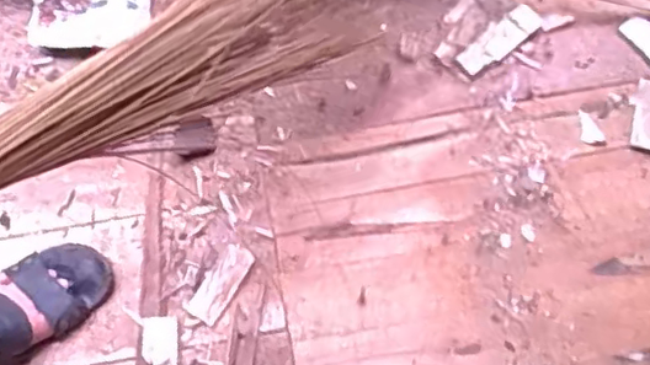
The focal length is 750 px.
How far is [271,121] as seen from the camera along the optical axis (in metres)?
1.012

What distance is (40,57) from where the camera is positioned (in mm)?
1031

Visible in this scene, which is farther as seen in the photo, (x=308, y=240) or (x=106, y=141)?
(x=308, y=240)

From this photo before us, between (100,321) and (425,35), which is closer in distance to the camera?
(100,321)

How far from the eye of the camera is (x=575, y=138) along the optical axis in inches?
40.74

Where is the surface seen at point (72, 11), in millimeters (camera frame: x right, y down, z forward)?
(-348, -235, 1042)

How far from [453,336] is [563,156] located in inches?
11.56

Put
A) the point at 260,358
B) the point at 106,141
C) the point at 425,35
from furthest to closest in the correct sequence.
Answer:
the point at 425,35 → the point at 260,358 → the point at 106,141

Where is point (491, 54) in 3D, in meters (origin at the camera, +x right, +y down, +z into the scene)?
(0.235, -0.180, 1.057)

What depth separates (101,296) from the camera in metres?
0.928

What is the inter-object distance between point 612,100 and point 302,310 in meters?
0.524

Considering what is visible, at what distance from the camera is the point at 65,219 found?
3.199ft

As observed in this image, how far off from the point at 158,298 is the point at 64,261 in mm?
127

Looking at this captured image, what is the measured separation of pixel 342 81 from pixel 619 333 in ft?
1.606

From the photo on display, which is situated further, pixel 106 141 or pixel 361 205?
pixel 361 205

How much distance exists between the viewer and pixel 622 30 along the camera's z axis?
3.536 feet

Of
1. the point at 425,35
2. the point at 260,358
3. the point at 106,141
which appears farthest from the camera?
the point at 425,35

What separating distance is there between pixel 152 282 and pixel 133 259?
38mm

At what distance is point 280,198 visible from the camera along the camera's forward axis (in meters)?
0.986

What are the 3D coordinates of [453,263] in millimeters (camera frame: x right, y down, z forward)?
(166, 105, 967)

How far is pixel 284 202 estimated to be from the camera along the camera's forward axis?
3.224ft

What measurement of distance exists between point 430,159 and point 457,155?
0.123 ft

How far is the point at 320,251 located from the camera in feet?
3.166
